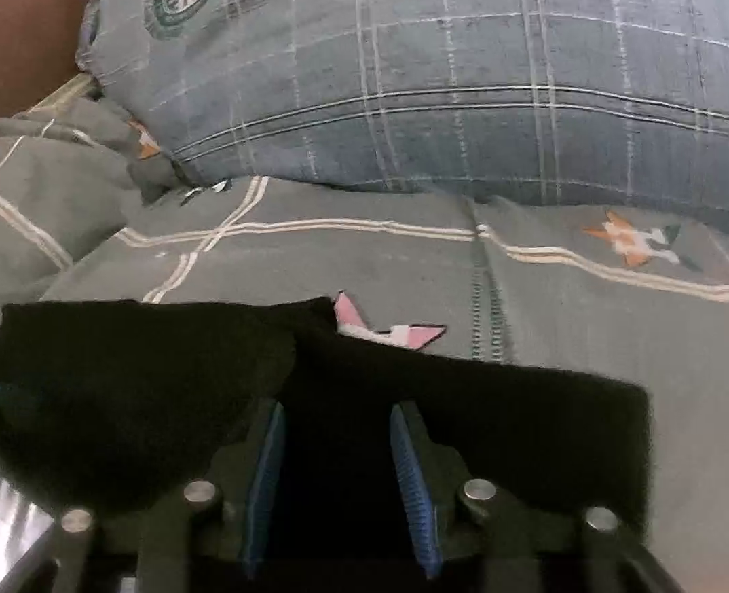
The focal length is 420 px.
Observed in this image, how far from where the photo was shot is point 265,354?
18.6cm

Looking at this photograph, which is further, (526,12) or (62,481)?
(526,12)

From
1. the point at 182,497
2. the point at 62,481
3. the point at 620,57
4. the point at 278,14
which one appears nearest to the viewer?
the point at 182,497

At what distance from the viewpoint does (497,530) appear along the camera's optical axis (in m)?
0.066

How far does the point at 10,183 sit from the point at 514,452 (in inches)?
21.58

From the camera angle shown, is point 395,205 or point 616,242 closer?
point 616,242

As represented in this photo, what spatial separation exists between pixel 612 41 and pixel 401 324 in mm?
309

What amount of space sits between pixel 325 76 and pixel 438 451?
0.377m

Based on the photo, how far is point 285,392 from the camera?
164 millimetres

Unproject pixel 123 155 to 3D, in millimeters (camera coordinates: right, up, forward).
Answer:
(-297, 179, 439)

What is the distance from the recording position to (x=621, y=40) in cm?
26.1

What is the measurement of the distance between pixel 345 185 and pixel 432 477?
14.64 inches

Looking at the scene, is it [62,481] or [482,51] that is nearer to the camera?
[62,481]

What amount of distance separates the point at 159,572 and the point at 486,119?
379 mm

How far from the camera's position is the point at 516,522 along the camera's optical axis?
0.222 feet

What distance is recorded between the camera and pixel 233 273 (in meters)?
0.300

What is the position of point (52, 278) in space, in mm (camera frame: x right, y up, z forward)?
(-317, 20, 341)

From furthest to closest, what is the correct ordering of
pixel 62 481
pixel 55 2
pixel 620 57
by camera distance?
pixel 55 2 → pixel 620 57 → pixel 62 481

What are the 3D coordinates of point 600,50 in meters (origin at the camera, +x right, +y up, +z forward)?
(0.207, 0.210, 0.273)

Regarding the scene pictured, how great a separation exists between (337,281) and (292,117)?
0.735 ft

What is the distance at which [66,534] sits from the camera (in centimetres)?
5.5

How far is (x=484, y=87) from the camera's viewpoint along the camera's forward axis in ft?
1.073

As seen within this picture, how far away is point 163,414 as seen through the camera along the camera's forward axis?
17.1cm
